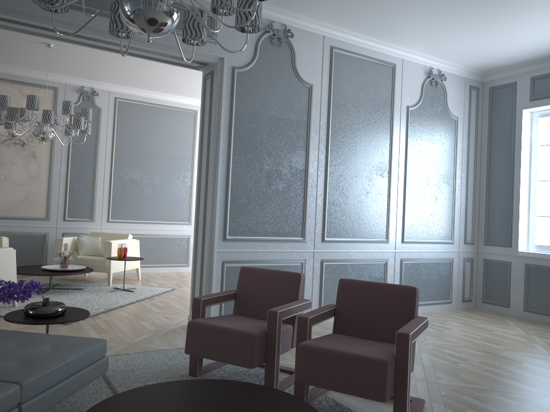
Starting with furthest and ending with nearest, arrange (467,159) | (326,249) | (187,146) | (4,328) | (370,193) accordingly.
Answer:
(187,146), (467,159), (370,193), (326,249), (4,328)

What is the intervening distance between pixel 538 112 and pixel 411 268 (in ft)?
7.33

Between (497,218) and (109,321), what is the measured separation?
422 cm

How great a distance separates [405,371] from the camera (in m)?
2.17

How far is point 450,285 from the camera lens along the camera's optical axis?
5322 millimetres

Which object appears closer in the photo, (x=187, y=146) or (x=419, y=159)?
(x=419, y=159)

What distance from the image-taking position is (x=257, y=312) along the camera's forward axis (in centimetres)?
298

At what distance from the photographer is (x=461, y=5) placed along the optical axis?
386cm

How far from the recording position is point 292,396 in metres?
1.94

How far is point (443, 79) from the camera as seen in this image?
17.2 ft

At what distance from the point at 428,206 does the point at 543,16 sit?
2.07m

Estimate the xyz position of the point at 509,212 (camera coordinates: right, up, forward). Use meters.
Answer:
(2.59, -0.17, 5.26)

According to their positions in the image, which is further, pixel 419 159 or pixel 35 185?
pixel 35 185

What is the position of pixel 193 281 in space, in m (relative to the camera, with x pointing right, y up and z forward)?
(-0.69, -0.70, 4.00)

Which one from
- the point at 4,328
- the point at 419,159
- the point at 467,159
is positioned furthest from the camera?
the point at 467,159

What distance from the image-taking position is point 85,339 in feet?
7.09

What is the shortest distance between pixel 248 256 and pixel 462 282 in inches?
111

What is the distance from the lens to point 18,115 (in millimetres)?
4824

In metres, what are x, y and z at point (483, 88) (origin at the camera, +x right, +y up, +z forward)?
(2.47, 1.30, 5.64)

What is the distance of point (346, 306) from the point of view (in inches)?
106

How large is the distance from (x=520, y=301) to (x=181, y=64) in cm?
423

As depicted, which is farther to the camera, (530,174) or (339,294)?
(530,174)

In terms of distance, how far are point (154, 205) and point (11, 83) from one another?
253 centimetres
